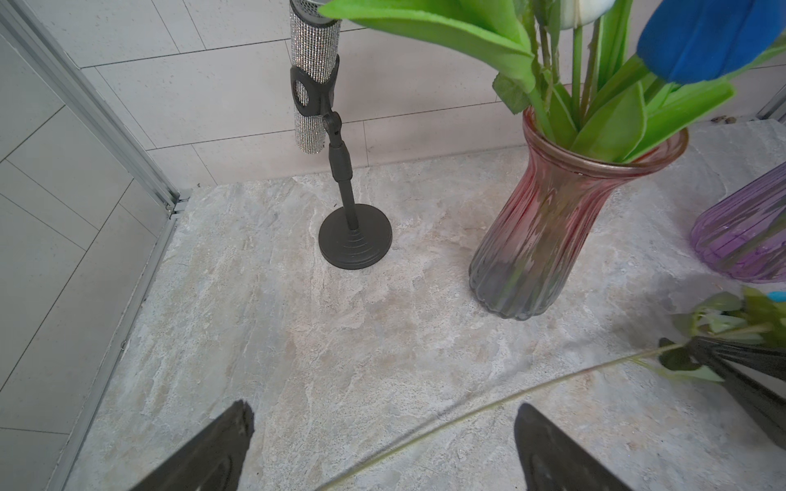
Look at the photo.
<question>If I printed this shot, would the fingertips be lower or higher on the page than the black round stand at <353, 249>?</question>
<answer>lower</answer>
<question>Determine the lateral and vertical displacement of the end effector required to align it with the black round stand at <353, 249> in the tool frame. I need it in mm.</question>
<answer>left: 43 and down: 85</answer>
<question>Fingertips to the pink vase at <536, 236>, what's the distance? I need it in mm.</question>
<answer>222</answer>
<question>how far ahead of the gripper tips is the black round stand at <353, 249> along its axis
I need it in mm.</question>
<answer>296</answer>
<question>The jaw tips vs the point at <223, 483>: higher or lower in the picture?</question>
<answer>higher</answer>
